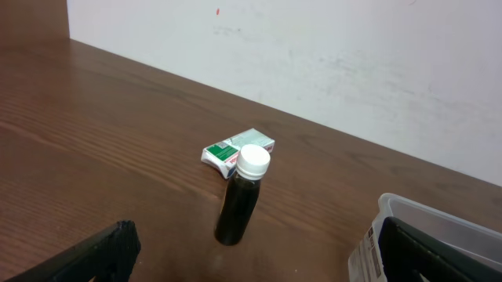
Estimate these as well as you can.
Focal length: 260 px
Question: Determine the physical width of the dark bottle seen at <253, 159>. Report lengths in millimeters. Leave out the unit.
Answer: 31

